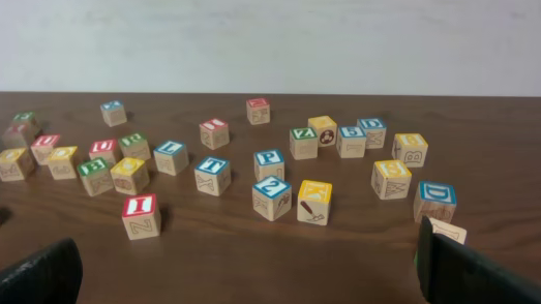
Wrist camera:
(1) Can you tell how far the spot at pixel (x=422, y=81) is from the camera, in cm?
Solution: About 58.9 centimeters from the camera.
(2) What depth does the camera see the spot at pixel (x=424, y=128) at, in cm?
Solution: The depth is 50.3 centimeters.
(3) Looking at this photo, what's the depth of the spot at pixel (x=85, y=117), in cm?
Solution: It's 55.9 centimeters away.
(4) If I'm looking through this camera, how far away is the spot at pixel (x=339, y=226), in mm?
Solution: Around 338 millimeters.
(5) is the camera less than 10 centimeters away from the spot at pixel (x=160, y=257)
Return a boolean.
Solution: False
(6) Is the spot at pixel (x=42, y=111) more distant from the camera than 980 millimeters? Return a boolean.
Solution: False
